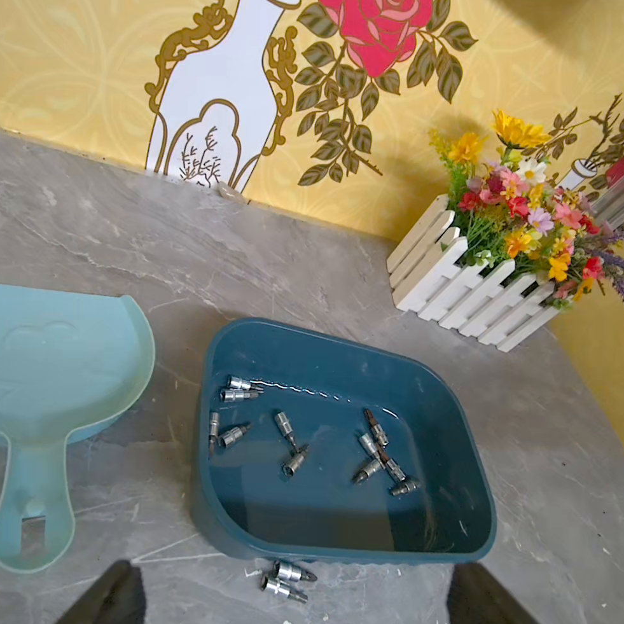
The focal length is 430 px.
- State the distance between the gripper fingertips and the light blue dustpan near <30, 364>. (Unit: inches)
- About 11.1 inches straight-line.
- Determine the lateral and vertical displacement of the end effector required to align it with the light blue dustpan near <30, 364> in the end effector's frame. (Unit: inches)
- To center the light blue dustpan near <30, 364> on the tool axis, the gripper moves 7.3 inches left and 2.4 inches down.
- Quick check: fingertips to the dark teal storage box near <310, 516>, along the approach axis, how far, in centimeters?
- 18.2 centimeters forward.
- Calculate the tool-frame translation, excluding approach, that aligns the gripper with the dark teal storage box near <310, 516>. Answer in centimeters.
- It's 1.6 centimeters right and 17.8 centimeters down in the gripper's frame.
